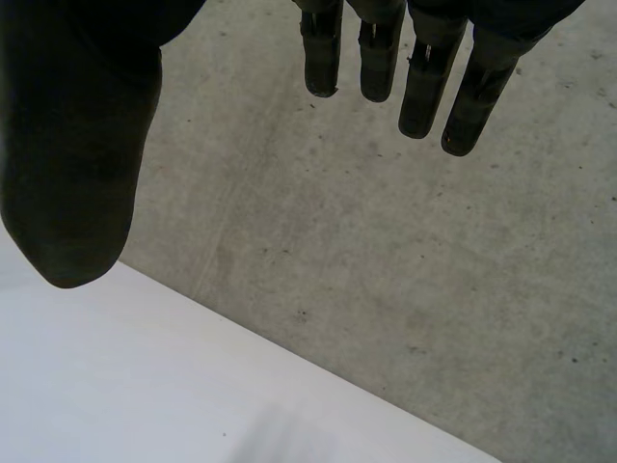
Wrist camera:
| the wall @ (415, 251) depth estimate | 0.65 m |
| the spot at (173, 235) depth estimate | 0.75 m |
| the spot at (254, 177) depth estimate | 0.70 m |
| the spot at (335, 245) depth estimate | 0.68 m |
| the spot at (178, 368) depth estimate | 0.52 m |
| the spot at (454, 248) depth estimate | 0.64 m |
